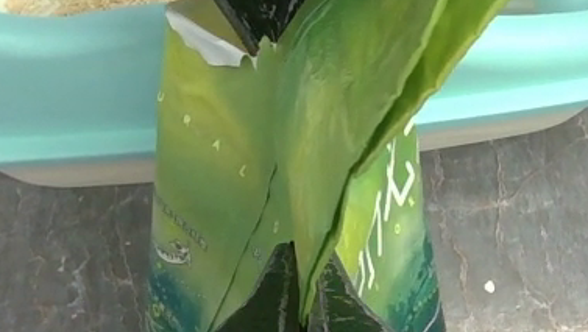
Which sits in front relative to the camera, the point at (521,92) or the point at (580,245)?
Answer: the point at (521,92)
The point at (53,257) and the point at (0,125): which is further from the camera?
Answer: the point at (53,257)
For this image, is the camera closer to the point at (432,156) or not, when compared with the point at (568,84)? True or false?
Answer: false
